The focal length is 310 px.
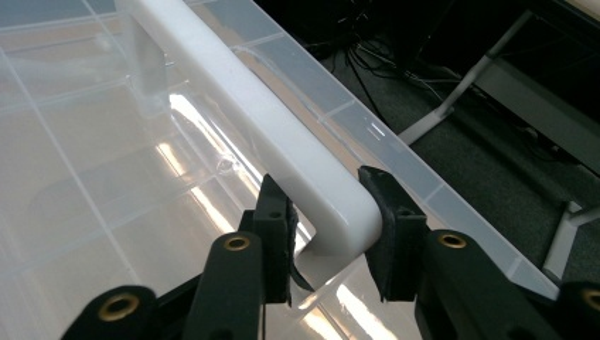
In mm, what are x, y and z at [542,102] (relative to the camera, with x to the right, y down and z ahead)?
(1017, -281, 1276)

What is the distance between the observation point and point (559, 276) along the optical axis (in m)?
1.17

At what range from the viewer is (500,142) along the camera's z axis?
5.236 feet

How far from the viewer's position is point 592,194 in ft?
5.05

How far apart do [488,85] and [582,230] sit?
789 millimetres

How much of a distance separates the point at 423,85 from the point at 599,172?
0.84 meters

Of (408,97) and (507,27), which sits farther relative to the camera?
(408,97)

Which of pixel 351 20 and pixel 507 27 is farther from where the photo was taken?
pixel 351 20

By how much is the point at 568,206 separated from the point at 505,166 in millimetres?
314

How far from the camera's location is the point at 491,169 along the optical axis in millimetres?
1456

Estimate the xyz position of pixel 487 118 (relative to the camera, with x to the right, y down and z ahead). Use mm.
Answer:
(1040, -285, 1692)

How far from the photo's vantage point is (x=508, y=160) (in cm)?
152.8

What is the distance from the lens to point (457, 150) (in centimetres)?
146.5

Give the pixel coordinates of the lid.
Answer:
(91, 176)

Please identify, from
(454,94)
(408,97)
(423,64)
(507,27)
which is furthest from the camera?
(423,64)

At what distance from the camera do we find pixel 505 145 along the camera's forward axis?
159.8 centimetres

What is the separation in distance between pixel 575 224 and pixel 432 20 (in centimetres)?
114.9

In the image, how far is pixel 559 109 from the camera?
1.25 metres
